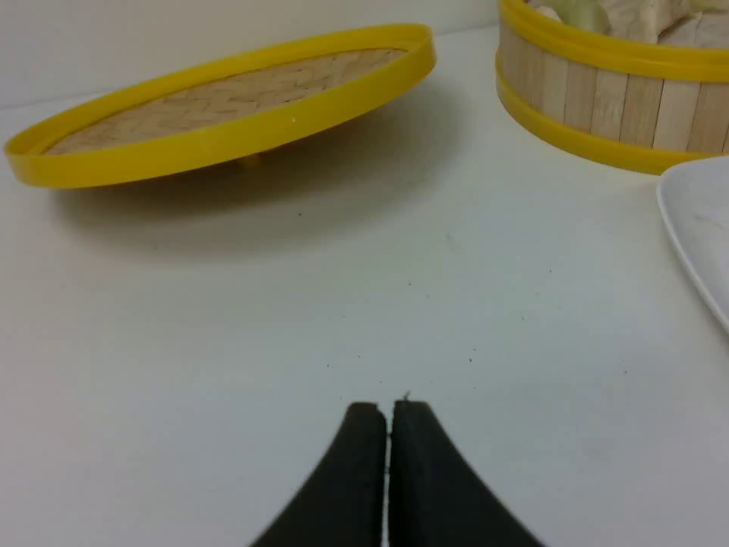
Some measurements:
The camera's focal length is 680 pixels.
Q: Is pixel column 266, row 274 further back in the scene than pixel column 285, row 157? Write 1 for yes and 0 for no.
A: 0
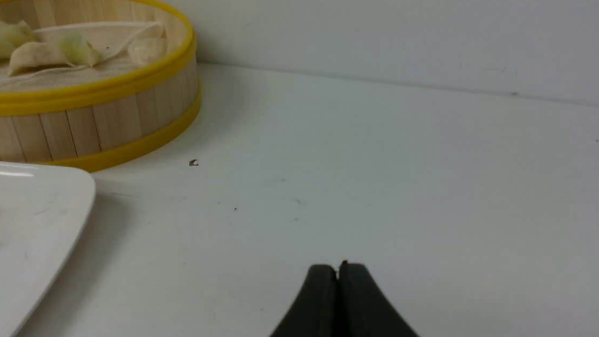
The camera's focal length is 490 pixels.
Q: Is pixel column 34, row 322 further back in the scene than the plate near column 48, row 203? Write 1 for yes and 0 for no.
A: 0
